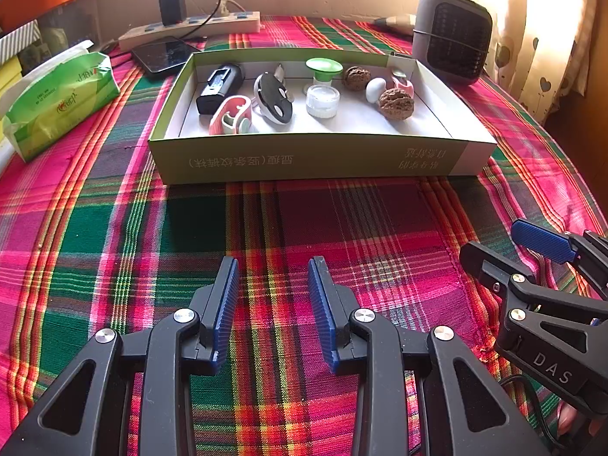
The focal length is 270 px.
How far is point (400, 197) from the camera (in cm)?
15.8
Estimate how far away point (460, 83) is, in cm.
28.7
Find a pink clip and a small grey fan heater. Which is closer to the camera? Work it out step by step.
Pink clip: at (233, 118), depth ≈ 18.3 cm
Small grey fan heater: at (452, 34), depth ≈ 23.9 cm
Depths: 18.3 < 23.9
Closer: pink clip
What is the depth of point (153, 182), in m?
0.165
